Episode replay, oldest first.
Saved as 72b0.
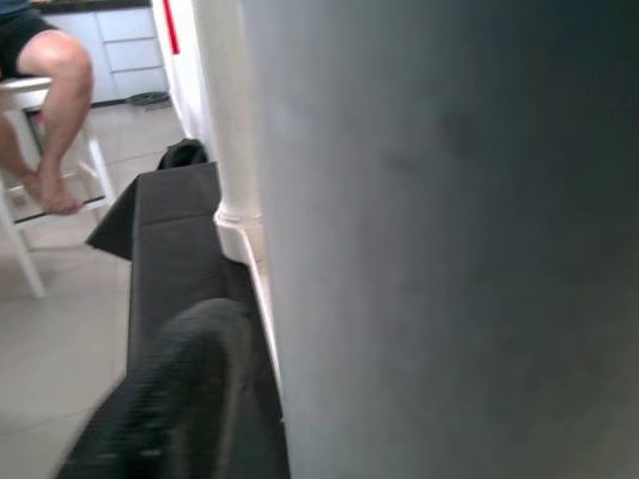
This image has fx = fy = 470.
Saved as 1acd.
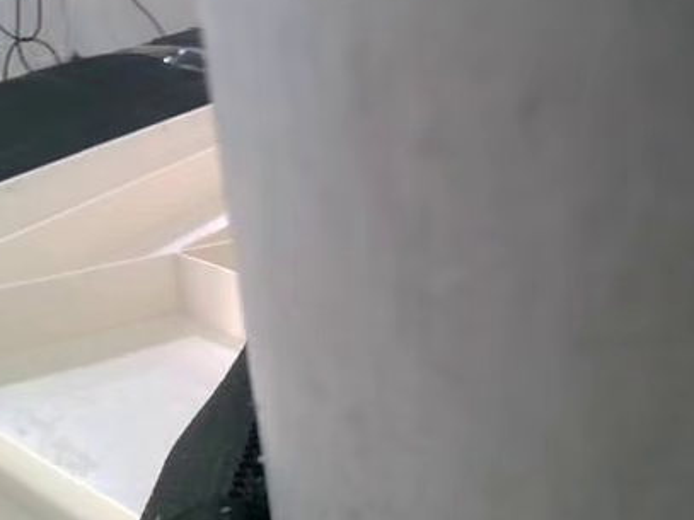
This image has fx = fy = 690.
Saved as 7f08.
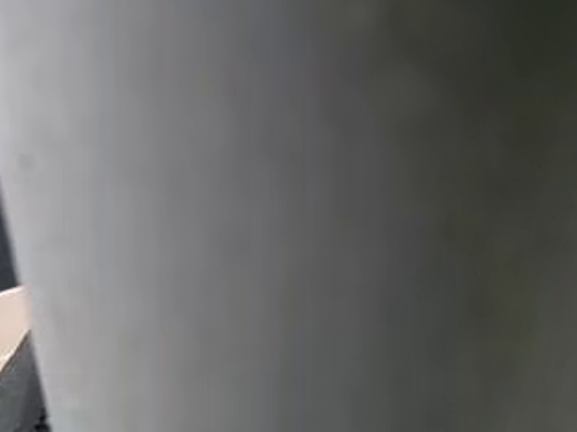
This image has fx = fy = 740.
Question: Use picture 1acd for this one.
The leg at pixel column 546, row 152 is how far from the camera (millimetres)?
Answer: 45 millimetres

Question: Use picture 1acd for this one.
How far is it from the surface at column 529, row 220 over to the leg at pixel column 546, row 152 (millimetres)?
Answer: 5 millimetres

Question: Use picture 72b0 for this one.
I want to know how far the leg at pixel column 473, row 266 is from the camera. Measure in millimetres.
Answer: 40 millimetres

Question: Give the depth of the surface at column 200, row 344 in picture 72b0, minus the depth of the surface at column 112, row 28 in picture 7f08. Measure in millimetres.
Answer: 32 millimetres

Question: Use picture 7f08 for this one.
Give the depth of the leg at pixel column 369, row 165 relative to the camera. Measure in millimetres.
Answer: 47 millimetres

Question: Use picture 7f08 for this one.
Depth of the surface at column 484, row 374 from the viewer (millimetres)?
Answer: 54 millimetres

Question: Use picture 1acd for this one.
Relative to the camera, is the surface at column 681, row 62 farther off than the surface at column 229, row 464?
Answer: no

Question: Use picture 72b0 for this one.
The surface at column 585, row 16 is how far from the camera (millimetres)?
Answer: 32 millimetres

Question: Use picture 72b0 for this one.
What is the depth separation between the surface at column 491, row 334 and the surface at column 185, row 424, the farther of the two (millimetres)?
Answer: 20 millimetres

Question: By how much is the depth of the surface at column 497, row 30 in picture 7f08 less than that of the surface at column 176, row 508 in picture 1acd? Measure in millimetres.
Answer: 24 millimetres

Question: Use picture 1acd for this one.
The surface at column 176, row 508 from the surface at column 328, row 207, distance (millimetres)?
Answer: 34 millimetres

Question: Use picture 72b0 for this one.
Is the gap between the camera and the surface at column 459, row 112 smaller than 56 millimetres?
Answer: yes

